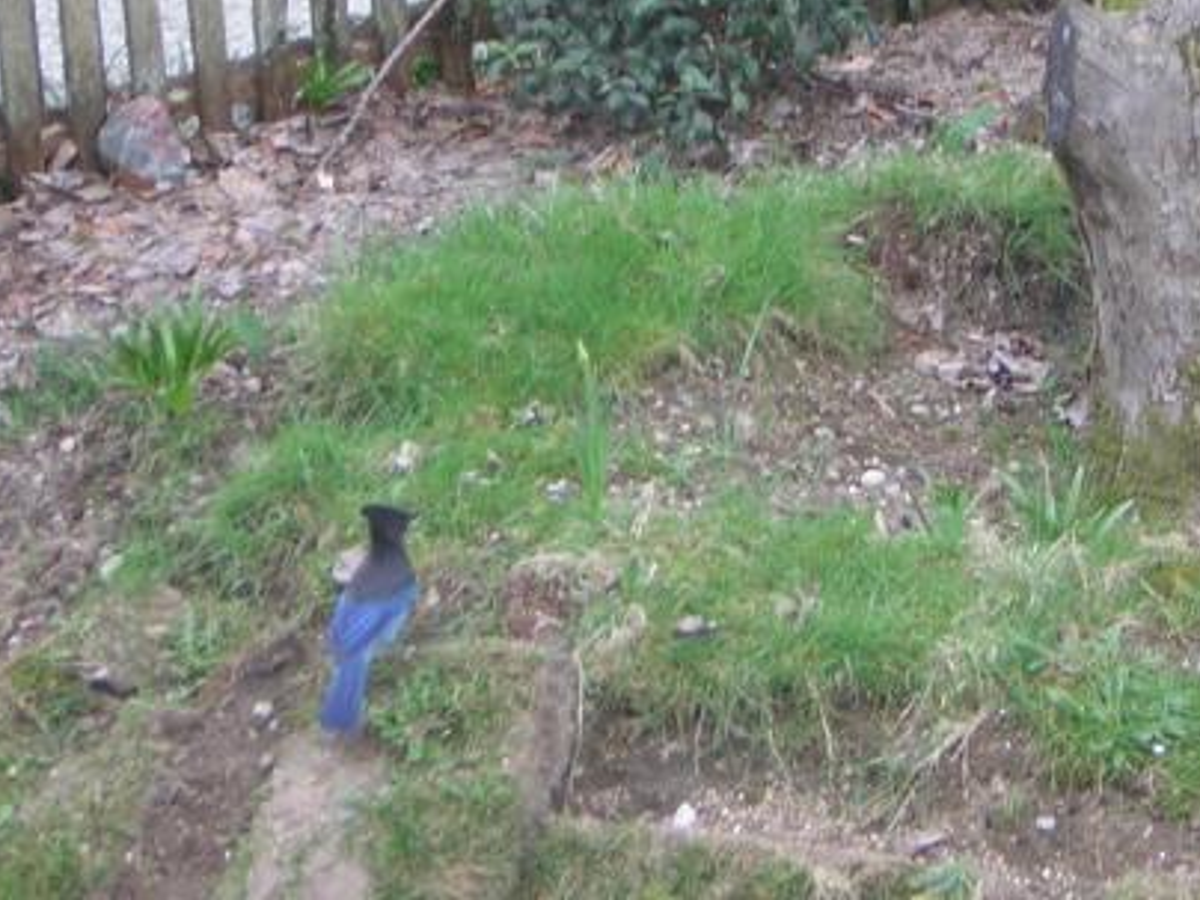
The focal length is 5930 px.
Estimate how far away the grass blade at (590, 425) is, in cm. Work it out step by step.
Edges: (585, 342), (594, 512)
Actual size ≈ 21.3 cm
Size in pixels = sqrt((594 - 585)^2 + (512 - 342)^2) = 170 px
Distance from the camera = focal length * actual size / size in pixels = 5930 * 21.3 / 170 = 743.0 cm
